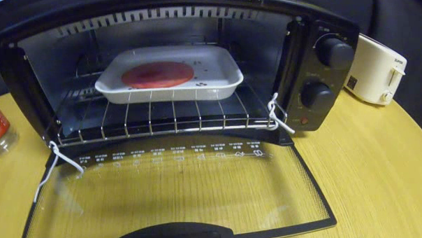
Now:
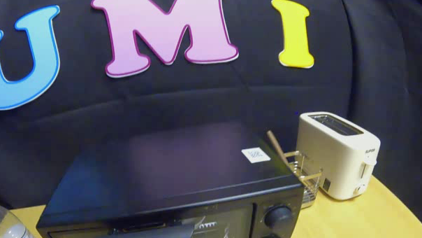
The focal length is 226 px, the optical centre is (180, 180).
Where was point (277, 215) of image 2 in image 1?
[334, 44]
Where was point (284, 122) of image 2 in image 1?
hidden
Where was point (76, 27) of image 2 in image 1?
out of view
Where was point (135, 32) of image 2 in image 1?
out of view
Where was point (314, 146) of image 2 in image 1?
hidden
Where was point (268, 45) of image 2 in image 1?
out of view
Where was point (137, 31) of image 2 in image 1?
out of view
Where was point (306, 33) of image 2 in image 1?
out of view
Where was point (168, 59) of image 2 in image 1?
out of view
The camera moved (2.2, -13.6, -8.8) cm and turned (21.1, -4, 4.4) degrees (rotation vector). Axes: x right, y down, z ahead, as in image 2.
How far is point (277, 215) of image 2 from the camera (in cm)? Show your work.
Match in image 1: (334, 44)
Lens distortion: too large to triangulate
Depth: about 23.9 cm
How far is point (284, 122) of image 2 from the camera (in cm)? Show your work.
Match in image 1: hidden, so can't triangulate
Depth: about 73.4 cm
